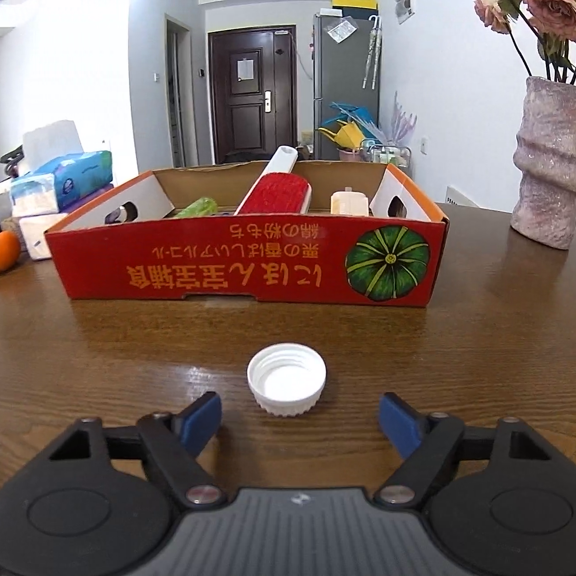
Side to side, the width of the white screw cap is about 4.1 centimeters.
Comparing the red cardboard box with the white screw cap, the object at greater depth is the red cardboard box.
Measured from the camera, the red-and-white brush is 27.5 centimeters away.
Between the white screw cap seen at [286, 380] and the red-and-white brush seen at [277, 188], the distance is 18.3 centimeters.
